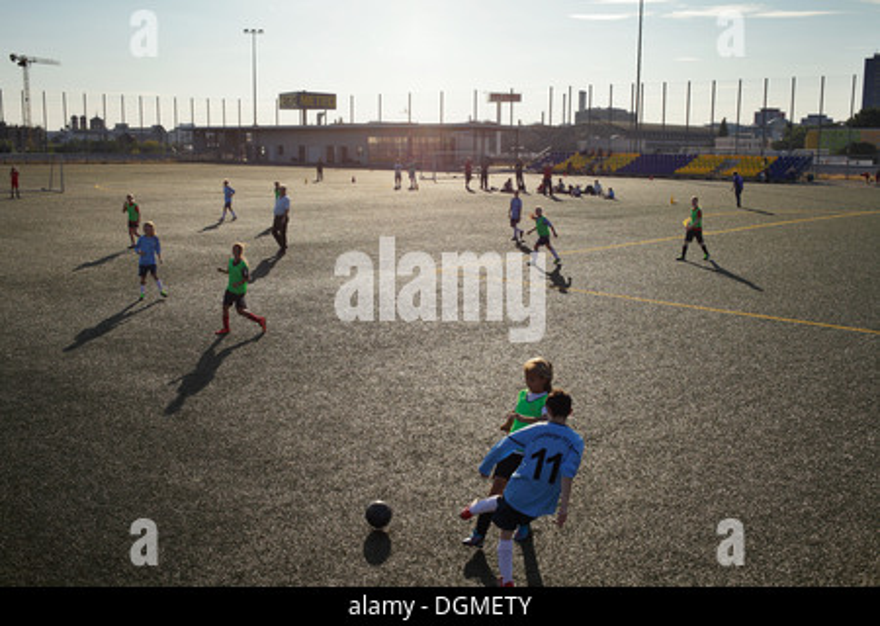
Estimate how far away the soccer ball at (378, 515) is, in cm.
580.9
